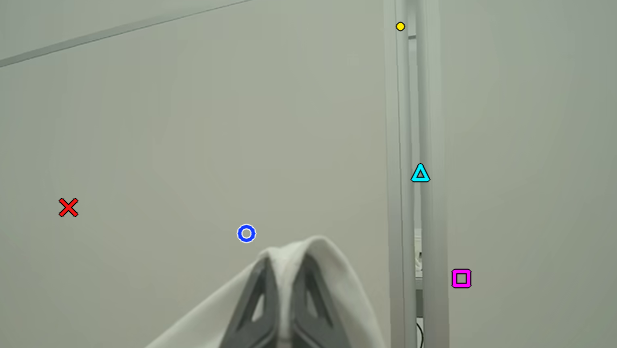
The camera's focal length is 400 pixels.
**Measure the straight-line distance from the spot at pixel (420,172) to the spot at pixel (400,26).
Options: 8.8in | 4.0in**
8.8in

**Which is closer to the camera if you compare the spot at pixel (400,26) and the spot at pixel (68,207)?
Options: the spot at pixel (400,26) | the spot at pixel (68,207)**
the spot at pixel (400,26)

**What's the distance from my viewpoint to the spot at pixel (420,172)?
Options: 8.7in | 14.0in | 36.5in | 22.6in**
22.6in

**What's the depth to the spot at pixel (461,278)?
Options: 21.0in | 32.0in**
21.0in

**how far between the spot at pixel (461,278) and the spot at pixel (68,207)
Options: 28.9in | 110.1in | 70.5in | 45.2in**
28.9in

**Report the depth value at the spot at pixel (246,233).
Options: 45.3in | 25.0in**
25.0in

